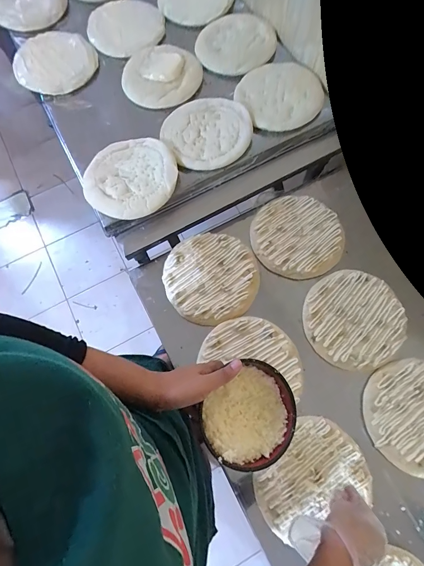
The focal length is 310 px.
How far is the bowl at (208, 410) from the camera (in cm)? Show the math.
Edges: (247, 358), (247, 472)
Real span ≈ 16.5 cm
Apparent span = 472 - 358 = 114 px
Depth = focal length · real span / apparent span = 310 · 16.5 / 114 = 44.9 cm
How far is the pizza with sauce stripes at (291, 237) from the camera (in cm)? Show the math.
Edges: (249, 237), (345, 237)
Real span ≈ 21.2 cm
Apparent span = 345 - 249 = 96 px
Depth = focal length · real span / apparent span = 310 · 21.2 / 96 = 68.5 cm
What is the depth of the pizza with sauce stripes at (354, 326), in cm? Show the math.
Edges: (302, 320), (407, 320)
Real span ≈ 21.2 cm
Apparent span = 407 - 302 = 105 px
Depth = focal length · real span / apparent span = 310 · 21.2 / 105 = 62.6 cm
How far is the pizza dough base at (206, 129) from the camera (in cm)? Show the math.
Edges: (159, 134), (253, 134)
Real span ≈ 21.3 cm
Apparent span = 253 - 159 = 94 px
Depth = focal length · real span / apparent span = 310 · 21.3 / 94 = 70.2 cm
